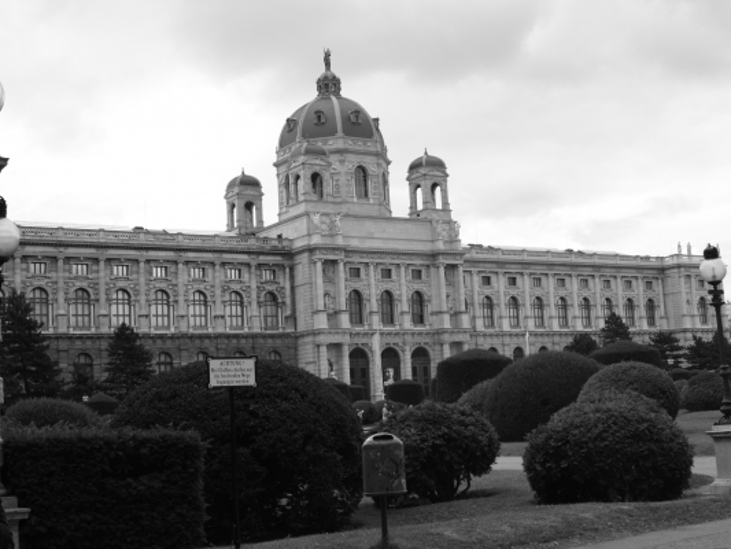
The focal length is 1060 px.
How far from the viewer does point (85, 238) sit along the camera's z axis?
3053 inches

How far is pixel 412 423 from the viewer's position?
62.0ft

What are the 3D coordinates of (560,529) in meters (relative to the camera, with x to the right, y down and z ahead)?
(2.49, 3.25, 13.58)

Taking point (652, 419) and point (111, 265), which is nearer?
point (652, 419)

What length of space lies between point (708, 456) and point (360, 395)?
45861mm

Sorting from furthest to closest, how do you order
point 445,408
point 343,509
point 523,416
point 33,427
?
point 523,416
point 445,408
point 343,509
point 33,427

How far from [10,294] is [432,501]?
183ft

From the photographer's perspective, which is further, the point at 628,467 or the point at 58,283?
the point at 58,283

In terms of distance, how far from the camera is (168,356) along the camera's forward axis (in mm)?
79459

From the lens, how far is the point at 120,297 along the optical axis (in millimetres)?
78810

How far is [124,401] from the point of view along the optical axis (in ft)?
53.0

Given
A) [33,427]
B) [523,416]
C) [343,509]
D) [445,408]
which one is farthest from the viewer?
[523,416]

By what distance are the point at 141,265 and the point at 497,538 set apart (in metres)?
69.4

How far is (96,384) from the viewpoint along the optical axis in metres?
65.2

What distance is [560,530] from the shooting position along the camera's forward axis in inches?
533

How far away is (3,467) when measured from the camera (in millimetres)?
11387

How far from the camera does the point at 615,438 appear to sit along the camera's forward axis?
16763mm

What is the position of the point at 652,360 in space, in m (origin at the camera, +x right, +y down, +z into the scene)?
(12.84, 3.84, 47.69)

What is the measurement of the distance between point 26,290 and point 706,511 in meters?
66.0

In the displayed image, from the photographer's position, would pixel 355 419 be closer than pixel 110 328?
Yes

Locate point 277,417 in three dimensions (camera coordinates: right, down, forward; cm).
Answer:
(-127, 208, 1540)

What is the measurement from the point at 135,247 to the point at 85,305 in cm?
573

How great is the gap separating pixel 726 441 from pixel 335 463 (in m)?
6.66
